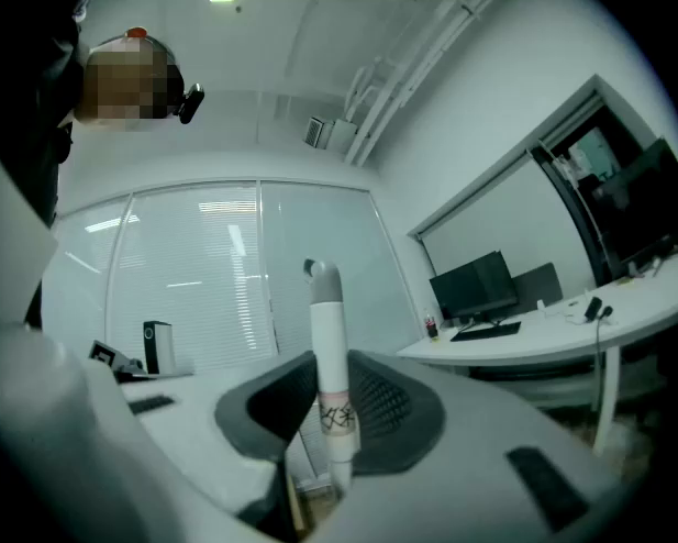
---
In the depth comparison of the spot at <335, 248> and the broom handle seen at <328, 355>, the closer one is the broom handle seen at <328, 355>.
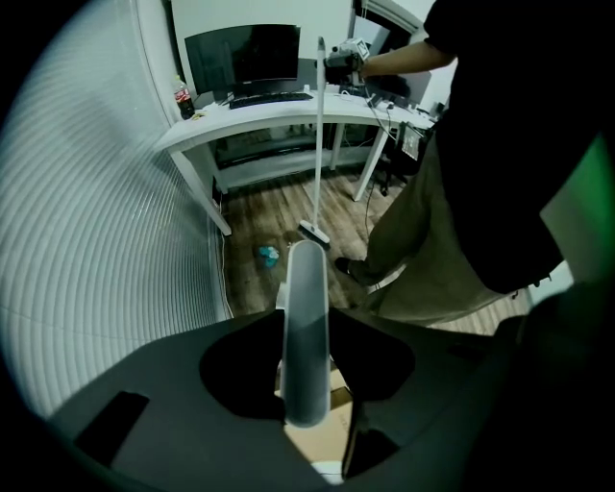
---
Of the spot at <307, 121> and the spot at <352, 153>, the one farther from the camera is the spot at <352, 153>.
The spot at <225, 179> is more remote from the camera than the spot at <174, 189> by 0.6 m.
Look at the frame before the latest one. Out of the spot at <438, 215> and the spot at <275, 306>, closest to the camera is the spot at <275, 306>.
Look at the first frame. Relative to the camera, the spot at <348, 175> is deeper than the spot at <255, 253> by 0.6 m.
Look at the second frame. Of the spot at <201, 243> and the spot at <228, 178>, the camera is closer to the spot at <201, 243>.
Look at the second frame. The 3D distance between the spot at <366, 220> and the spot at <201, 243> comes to 1.2 m.
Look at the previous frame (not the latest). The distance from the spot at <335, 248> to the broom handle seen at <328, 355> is 1.2 m.
